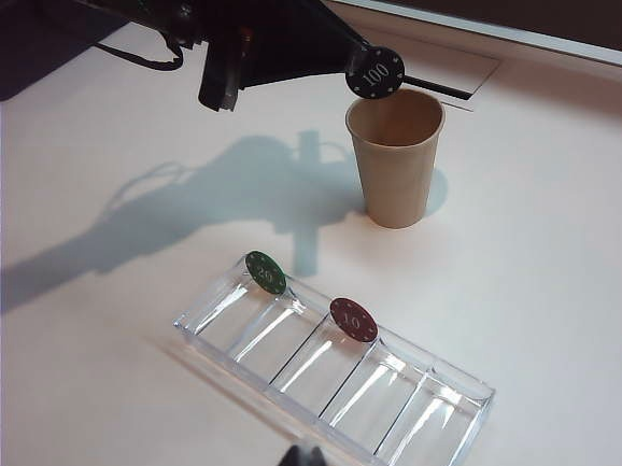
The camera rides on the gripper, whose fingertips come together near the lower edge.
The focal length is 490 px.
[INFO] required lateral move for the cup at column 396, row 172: right
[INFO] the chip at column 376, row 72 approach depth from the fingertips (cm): 26.9
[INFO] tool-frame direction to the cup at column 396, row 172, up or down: down
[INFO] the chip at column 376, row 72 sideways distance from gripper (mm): right by 20
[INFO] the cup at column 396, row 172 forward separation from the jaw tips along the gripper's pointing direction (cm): 27.7
